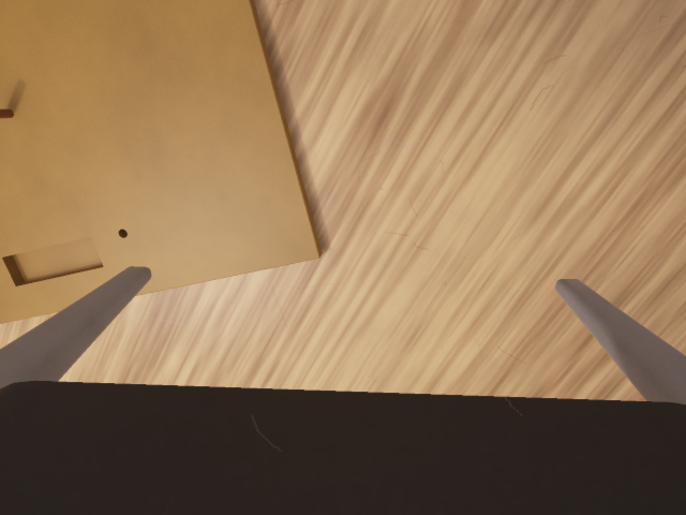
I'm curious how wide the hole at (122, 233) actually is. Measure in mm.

5 mm

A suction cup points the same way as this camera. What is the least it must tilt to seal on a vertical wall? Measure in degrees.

71 deg

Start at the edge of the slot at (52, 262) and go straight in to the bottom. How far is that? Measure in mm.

8 mm

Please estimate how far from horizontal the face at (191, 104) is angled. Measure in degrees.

0 deg

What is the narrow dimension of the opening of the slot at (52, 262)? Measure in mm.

20 mm

